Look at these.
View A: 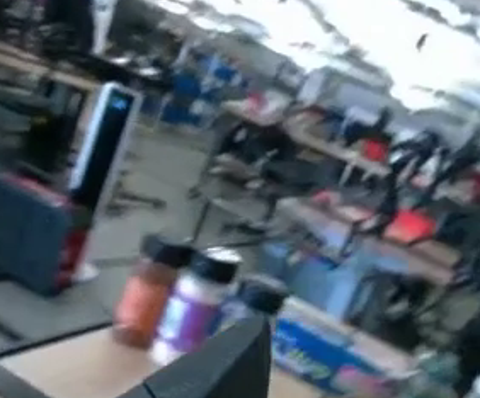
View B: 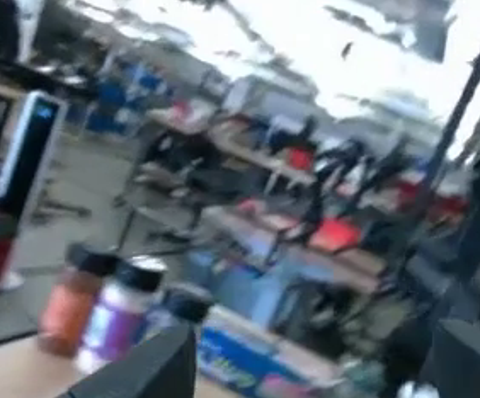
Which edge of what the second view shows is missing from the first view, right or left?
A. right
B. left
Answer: A
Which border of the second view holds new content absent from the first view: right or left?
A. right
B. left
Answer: A
